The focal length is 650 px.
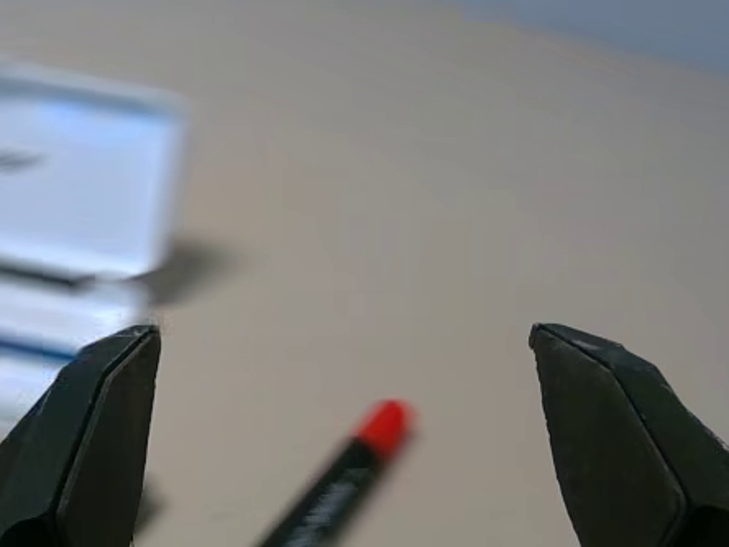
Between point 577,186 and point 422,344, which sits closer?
point 422,344

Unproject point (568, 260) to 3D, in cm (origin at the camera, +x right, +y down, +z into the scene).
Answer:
(12.6, -0.7, 41.9)

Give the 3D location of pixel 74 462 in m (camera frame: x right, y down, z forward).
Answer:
(-0.037, 0.024, 0.078)

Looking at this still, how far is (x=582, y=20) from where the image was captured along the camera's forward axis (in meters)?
0.925

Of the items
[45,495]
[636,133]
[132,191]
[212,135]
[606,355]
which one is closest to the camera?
[45,495]

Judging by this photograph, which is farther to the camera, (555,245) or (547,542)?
(555,245)

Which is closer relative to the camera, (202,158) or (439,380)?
(439,380)

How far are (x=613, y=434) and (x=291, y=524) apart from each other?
0.135 m

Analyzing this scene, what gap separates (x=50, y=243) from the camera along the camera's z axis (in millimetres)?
299

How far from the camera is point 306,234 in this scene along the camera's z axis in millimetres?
384

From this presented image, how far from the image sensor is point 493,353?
12.72 inches

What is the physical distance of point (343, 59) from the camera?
0.698m

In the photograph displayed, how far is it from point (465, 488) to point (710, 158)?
0.512 meters

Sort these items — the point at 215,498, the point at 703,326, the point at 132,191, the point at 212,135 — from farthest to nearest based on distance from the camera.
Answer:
the point at 212,135, the point at 703,326, the point at 132,191, the point at 215,498

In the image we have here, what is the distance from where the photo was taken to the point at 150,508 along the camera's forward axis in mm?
213

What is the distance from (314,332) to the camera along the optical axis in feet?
1.015

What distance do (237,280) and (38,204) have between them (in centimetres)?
10.4

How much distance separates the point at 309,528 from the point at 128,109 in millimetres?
208

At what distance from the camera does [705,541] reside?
0.080 meters

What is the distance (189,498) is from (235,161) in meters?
0.280

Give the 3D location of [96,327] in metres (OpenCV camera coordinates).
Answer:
(-0.121, 0.024, 0.279)

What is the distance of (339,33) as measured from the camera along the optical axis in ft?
2.576

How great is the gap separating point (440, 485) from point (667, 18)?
2.725 feet
